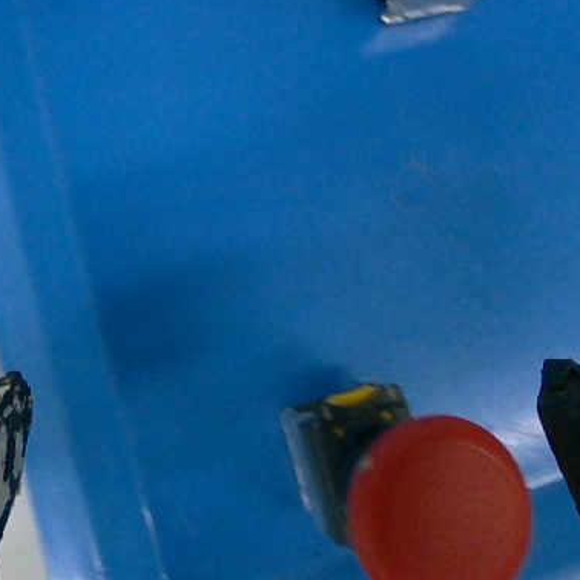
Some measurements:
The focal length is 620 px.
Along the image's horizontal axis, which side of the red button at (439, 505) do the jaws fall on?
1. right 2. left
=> 2.
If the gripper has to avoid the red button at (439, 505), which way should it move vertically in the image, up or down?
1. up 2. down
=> 1.
